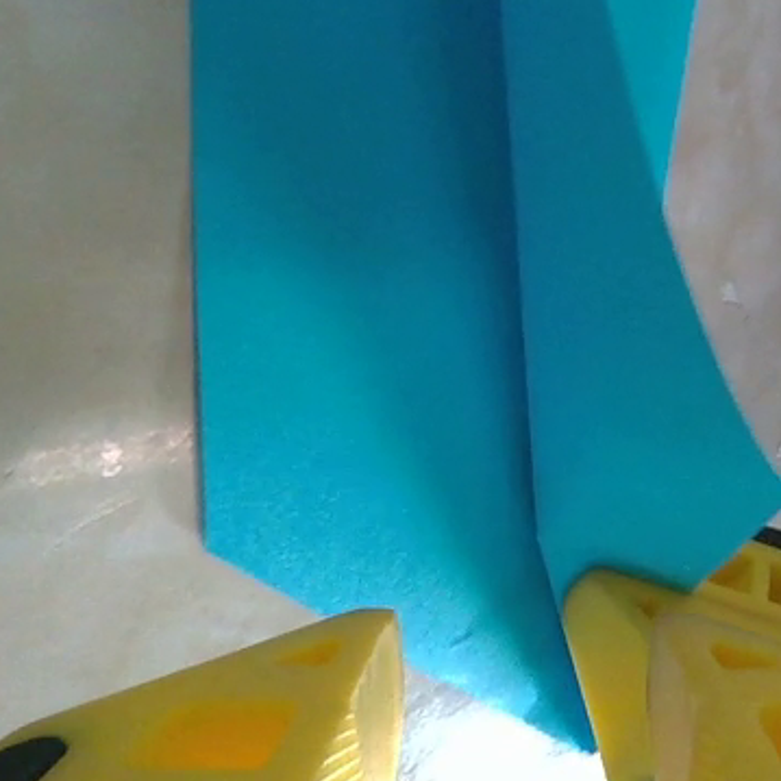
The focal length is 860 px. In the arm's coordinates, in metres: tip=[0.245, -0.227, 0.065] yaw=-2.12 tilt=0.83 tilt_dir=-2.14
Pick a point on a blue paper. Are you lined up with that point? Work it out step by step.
Blue paper: at (366, 323)
Spot straight below the gripper: (266, 466)
Offset right in the image ≈ 0.019 m
Offset up in the image ≈ 0.016 m
Image right, in the arm's axes = (cos(yaw), sin(yaw)) = (cos(-2.12), sin(-2.12)) = (-0.522, -0.853)
Image up, in the arm's axes = (-sin(yaw), cos(yaw)) = (0.853, -0.522)
Move = offset right × image right + offset up × image up = 0.019 × (-0.522, -0.853) + 0.016 × (0.853, -0.522) = (0.004, -0.025) m
New position = tip + move = (0.245, -0.227) + (0.004, -0.025) = (0.249, -0.252) m
Length of the move = √(0.004² + (-0.025)²) = 0.025 m
Lined up (within 0.02 m)? 0.025 ≥ 0.02, so no
